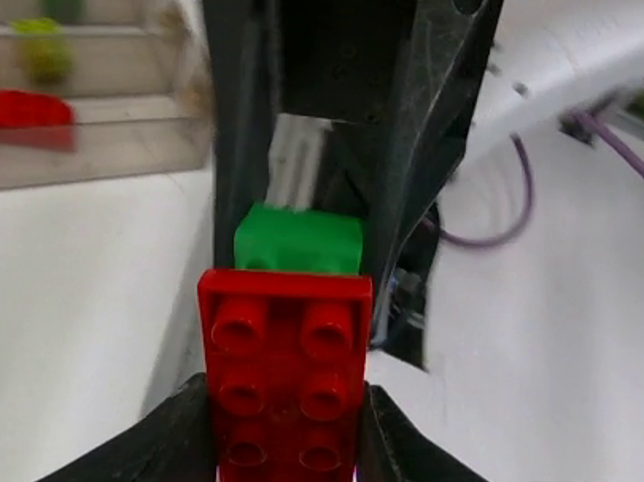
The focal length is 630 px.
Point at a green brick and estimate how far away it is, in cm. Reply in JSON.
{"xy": [274, 239], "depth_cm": 15.4}
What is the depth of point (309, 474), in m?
0.143
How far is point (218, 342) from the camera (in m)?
0.120
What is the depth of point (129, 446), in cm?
10.0
